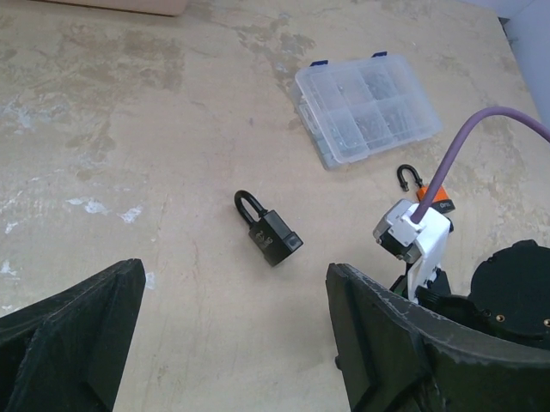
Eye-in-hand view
Relative to the camera, pixel 232,21 sits at a depth of 51.5 cm.
For pixel 216,336 versus pixel 373,356, the deeper object is pixel 216,336.
The distance from pixel 216,336 to pixel 29,173 is 24.3 cm.
Seen from the camera, pixel 363,191 lies at a depth of 50.9 cm.
